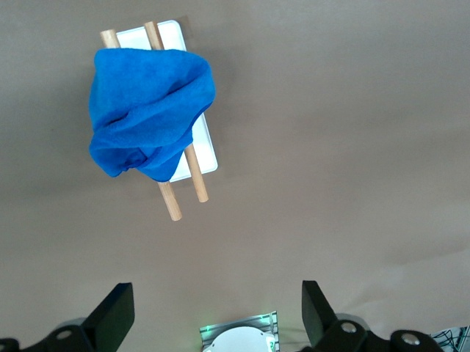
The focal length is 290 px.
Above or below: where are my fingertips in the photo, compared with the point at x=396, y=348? In the photo, the fingertips are above the point at x=396, y=348.
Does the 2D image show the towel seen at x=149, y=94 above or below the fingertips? The towel seen at x=149, y=94 appears above the fingertips in the 2D image.
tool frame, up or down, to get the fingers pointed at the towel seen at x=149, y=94 It's up.
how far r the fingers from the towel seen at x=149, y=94 Looks like 20.4cm.
